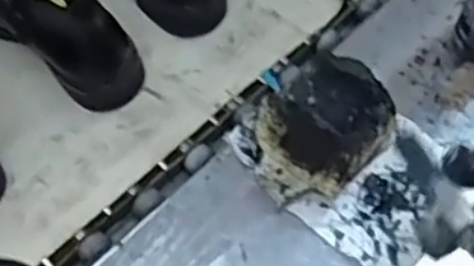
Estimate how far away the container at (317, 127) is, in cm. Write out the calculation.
Endpoints: (262, 181), (374, 75)
Real span ≈ 11.7 cm
Span in the image = √((374 − 262)² + (181 − 75)²) = 154 px
Focal length ≈ 740 px
Distance from the camera = focal length × real span / span in the image = 740 × 11.7 / 154 = 56.2 cm
